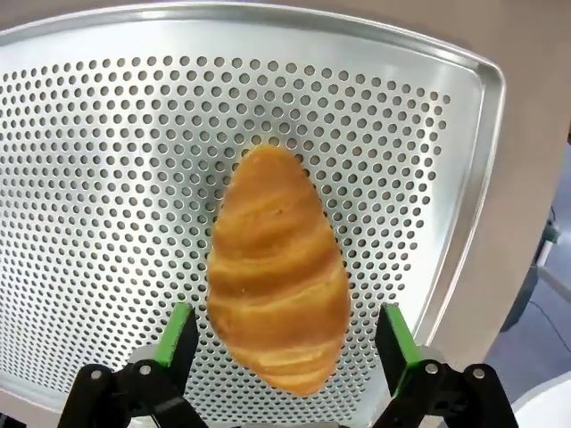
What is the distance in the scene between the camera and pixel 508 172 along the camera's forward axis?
164 mm

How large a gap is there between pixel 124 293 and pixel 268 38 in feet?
0.52

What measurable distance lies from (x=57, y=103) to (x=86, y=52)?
0.03 m

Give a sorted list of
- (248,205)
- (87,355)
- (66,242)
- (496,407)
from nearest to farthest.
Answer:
(496,407) < (248,205) < (66,242) < (87,355)

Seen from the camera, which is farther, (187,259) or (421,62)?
(187,259)

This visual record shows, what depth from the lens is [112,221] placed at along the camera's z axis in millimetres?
156

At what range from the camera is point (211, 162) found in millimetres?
149

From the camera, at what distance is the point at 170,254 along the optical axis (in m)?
0.17

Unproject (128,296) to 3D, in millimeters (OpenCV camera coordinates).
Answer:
(-95, 46, 174)

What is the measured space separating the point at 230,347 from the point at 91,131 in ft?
0.41

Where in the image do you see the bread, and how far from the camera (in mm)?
[277,267], 128 mm

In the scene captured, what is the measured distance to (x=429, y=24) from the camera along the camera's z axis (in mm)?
131

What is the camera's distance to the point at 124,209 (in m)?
0.15

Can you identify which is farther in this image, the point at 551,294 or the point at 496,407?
the point at 551,294

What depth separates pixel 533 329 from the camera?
1.44 meters

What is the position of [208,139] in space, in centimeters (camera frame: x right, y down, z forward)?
(-3.7, -3.8, 14.6)

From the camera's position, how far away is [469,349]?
219mm

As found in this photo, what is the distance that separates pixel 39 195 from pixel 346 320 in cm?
18.0
